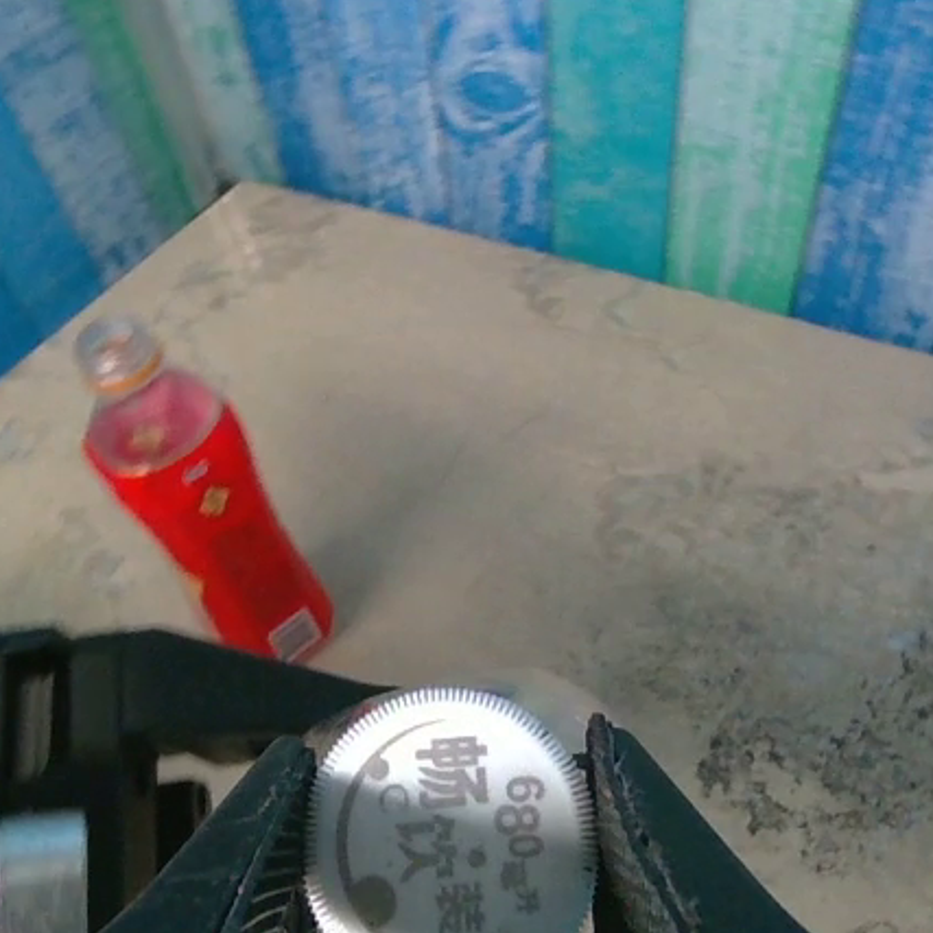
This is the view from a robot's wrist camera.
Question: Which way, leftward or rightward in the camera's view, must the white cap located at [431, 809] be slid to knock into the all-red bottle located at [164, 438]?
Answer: Leftward.

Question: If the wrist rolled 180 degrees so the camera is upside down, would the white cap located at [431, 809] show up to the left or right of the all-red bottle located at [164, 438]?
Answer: Left.

